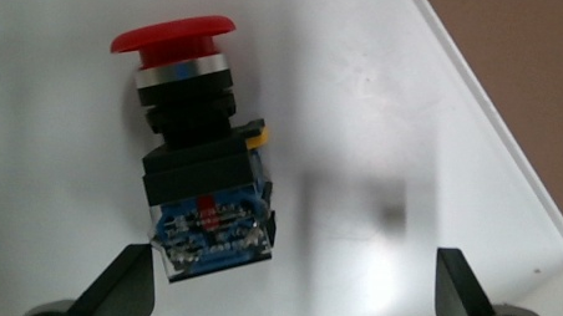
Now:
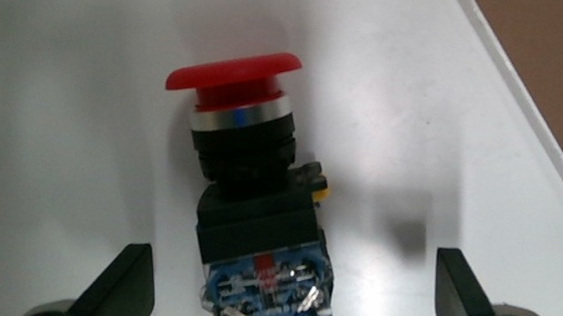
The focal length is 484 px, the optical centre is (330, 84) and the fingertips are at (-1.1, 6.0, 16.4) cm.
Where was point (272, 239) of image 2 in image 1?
[211, 182]
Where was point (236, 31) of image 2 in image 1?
[182, 1]
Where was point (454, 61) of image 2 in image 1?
[390, 23]
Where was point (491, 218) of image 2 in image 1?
[429, 166]
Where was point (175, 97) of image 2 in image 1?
[125, 63]
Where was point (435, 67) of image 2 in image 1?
[373, 29]
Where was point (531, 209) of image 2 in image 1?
[466, 158]
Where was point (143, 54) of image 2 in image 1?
[96, 24]
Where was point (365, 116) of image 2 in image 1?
[308, 75]
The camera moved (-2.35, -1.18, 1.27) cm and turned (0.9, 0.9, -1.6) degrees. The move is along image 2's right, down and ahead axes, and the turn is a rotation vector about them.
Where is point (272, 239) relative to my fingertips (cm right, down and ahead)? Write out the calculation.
In image 1: (211, 182)
Lens distortion: small
With the camera's turn undone = (211, 182) rotated by (-0.9, -0.9, 1.6) degrees = (200, 187)
Shift in x = 200 - 272 = -72 px
Pixels from centre = 200 - 330 = -130 px
Depth = (focal length · move right - pixels from centre · move ahead) / shift = (484 · (-2.35) - (-130) · 1.27) / (-72) = (-1137.4 - (-165.1)) / (-72) = -972.3 / (-72) = 13.5 cm
Right of the camera = (x - centre x) · depth / focal length = (272 - 330) · 13.5 / 484 = -1.6 cm
Down from the camera = (y - centre y) · depth / focal length = (239 - 84) · 13.5 / 484 = 4.3 cm
Offset = (right, down, depth) - fingertips = (-1.6, 4.3, 13.5) - (-1.1, 6.0, 16.4) = (-0.5, -1.7, -2.9) cm
Between the fingers? no
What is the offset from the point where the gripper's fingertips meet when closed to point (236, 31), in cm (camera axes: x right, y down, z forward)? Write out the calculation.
In image 1: (182, 1)
Lens distortion: small
With the camera's turn undone = (182, 1) rotated by (-0.9, -0.9, 1.6) degrees = (176, 4)
Shift in x = 176 - 236 = -60 px
Pixels from centre = 176 - 330 = -154 px
Depth = (focal length · move right - pixels from centre · move ahead) / shift = (484 · (-2.35) - (-154) · 1.27) / (-60) = (-1137.4 - (-195.58)) / (-60) = -941.82 / (-60) = 15.7 cm
Right of the camera = (x - centre x) · depth / focal length = (236 - 330) · 15.7 / 484 = -3.0 cm
Down from the camera = (y - centre y) · depth / focal length = (31 - 84) · 15.7 / 484 = -1.7 cm
Offset = (right, down, depth) - fingertips = (-3.0, -1.7, 15.7) - (-1.1, 6.0, 16.4) = (-1.9, -7.7, -0.7) cm
Between the fingers? no
